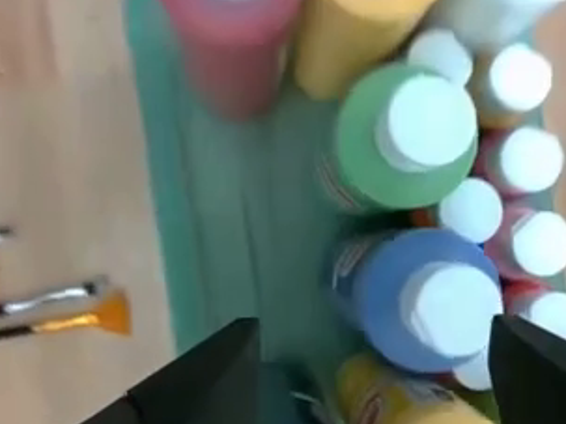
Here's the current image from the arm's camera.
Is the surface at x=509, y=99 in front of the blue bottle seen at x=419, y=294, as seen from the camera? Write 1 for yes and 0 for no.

0

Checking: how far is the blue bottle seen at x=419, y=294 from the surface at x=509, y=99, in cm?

10.9 cm

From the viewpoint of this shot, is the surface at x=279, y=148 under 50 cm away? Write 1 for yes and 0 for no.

1

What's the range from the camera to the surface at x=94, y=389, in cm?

33.4 cm

